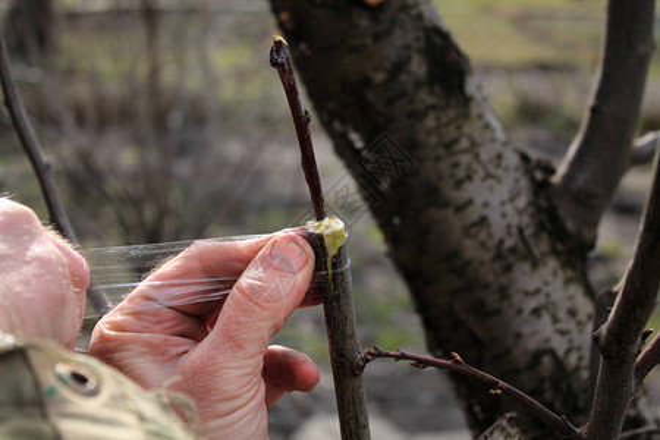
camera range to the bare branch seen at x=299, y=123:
37 cm
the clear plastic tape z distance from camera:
45 cm
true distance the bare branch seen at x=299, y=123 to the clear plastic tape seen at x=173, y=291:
12 cm
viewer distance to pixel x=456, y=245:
57 cm
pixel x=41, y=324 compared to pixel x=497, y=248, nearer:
pixel x=41, y=324
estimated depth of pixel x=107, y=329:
44 cm
